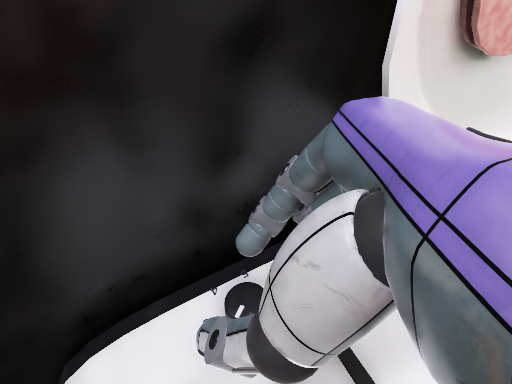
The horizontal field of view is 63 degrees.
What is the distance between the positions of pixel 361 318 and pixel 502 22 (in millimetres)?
177

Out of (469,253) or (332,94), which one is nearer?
(469,253)

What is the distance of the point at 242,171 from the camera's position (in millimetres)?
207

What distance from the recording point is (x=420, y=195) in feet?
0.246

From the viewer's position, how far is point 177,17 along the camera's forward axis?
14.7 centimetres

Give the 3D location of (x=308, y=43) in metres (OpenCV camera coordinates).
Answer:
(0.023, -0.064, 0.178)

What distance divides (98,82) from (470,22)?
0.172 metres

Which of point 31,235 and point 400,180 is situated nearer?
point 400,180

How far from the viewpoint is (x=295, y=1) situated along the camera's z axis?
164mm

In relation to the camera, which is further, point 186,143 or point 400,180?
point 186,143

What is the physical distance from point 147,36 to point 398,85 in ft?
0.328

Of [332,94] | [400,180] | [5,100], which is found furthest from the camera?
[332,94]

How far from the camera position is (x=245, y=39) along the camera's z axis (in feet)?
0.538

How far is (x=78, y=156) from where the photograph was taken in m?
0.162

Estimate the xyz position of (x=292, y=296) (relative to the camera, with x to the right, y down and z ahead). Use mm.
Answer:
(9, 24, 97)

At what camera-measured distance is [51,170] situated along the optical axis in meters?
0.160

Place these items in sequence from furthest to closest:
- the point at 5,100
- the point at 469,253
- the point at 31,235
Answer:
the point at 31,235, the point at 5,100, the point at 469,253

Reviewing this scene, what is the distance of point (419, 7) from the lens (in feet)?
0.545

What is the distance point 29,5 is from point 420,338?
5.38 inches

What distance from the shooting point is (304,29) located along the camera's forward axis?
6.82 inches

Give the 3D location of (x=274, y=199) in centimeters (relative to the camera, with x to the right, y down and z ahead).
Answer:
(0.8, 0.3, 18.2)

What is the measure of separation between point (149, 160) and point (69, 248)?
0.182 ft
